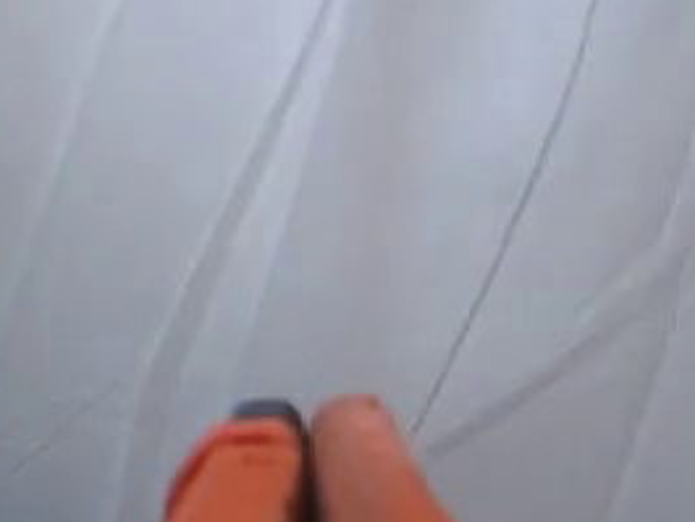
Q: distance from camera to point (384, 114)?
(A) 756.6 cm (B) 359.8 cm (C) 171.1 cm (D) 81.4 cm
A: (D)
Q: distance from camera to point (523, 221)?
(A) 47.9 cm (B) 82.5 cm (C) 142.2 cm
A: (B)
Q: distance from camera to point (232, 310)?
(A) 159.6 cm (B) 82.5 cm
A: (B)
Q: distance from camera to point (247, 447)?
(A) 16.1 cm (B) 4.4 cm (C) 10.5 cm (D) 6.8 cm
A: (C)
Q: distance from camera to point (625, 69)?
(A) 154.6 cm (B) 81.3 cm
A: (B)
Q: distance from camera to point (489, 1)?
(A) 113.7 cm (B) 80.7 cm
A: (B)
